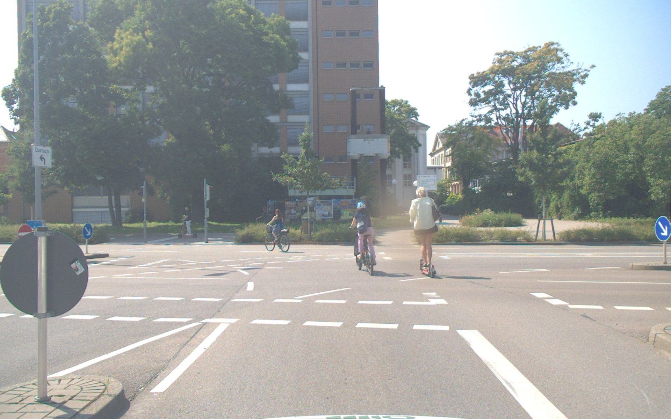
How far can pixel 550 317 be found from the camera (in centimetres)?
734

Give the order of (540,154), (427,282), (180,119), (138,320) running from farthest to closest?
(180,119) > (540,154) > (427,282) > (138,320)

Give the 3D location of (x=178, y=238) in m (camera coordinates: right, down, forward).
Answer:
(-9.94, 1.90, 34.57)

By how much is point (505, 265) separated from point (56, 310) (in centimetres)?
1072

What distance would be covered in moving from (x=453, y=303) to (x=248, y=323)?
10.5 feet

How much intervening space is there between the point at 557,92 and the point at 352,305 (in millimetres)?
52022

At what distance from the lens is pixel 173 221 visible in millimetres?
50036

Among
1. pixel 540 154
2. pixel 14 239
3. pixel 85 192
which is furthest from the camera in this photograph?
pixel 85 192

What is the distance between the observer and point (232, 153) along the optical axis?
1622 inches

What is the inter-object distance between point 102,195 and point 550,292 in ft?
176

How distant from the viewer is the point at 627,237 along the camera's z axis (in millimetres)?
27085

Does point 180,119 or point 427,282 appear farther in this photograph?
point 180,119

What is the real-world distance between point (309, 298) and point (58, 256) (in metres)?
14.1

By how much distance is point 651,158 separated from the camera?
31.4 m

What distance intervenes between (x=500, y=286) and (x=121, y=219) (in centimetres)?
4081

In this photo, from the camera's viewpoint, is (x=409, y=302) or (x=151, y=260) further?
(x=151, y=260)

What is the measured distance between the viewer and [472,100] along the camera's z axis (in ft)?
186

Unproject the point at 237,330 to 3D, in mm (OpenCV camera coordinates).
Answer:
(-1256, 1445, 6865)

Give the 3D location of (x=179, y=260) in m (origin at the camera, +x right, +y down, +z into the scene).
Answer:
(-5.33, 1.70, 18.55)

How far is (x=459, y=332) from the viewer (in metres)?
6.40

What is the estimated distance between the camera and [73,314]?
26.4 feet

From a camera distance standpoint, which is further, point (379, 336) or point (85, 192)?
point (85, 192)

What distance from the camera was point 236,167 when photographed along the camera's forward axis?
45272 mm
